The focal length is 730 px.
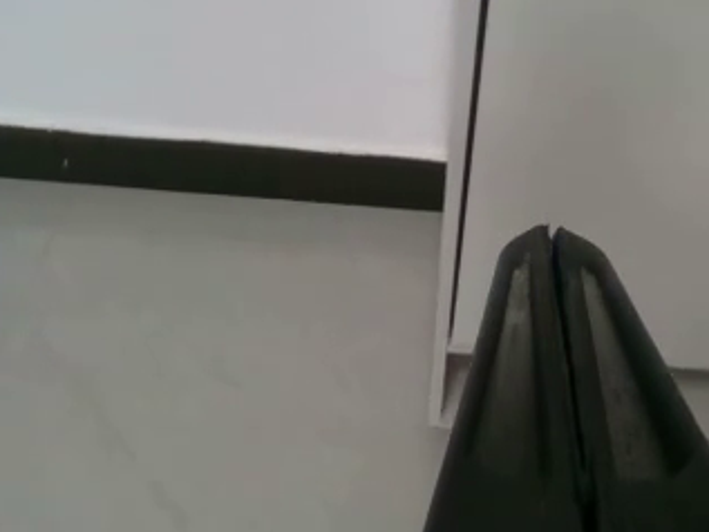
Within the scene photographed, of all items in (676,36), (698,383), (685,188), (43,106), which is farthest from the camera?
(43,106)

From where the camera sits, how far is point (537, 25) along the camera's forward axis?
0.347 metres

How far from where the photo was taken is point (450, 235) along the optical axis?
467 millimetres

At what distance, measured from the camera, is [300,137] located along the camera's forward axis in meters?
0.808

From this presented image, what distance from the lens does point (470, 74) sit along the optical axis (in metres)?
0.368

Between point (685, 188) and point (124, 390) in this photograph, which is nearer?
point (685, 188)

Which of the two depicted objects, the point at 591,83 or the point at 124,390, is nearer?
the point at 591,83

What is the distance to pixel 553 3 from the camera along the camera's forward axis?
33.7 centimetres

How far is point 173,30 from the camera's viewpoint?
0.738 m

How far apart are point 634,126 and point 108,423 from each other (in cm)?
55.2

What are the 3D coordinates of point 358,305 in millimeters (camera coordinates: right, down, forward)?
(7, 41, 779)

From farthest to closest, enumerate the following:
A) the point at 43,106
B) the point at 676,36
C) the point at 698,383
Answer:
the point at 43,106, the point at 698,383, the point at 676,36

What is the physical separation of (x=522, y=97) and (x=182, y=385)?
48.4 cm

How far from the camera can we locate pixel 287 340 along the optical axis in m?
0.763

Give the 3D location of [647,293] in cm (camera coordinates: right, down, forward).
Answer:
(20.7, 2.0, 49.5)

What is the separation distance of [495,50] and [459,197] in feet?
0.327

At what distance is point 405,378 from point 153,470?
242 millimetres

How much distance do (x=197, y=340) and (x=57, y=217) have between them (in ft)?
0.744

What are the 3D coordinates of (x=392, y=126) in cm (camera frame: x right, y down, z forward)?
(4.2, -14.7, 78.2)

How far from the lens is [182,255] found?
827mm

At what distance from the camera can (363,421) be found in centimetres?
70.9

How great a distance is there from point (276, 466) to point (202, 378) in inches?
4.65
